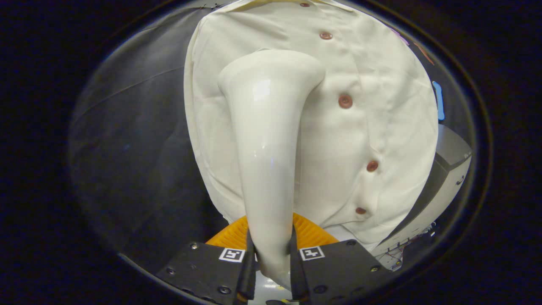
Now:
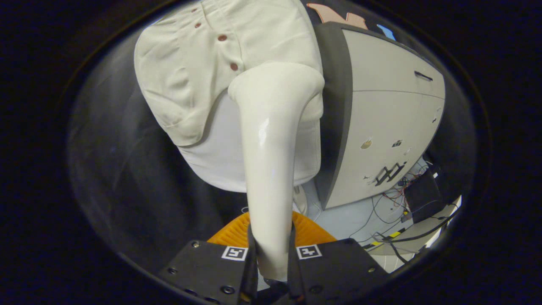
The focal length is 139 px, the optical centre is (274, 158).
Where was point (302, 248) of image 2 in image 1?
on the gripper
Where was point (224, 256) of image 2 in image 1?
on the gripper
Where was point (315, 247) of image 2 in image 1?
on the gripper
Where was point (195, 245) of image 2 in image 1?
on the gripper
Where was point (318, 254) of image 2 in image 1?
on the gripper
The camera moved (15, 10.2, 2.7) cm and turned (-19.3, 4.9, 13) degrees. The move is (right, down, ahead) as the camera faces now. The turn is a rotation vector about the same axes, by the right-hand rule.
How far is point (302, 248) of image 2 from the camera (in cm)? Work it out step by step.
In image 1: it moves with the camera, so can't triangulate
Depth by eye: about 6.5 cm
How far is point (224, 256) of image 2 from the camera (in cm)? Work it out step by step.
In image 1: it moves with the camera, so can't triangulate
Depth by eye: about 5.6 cm
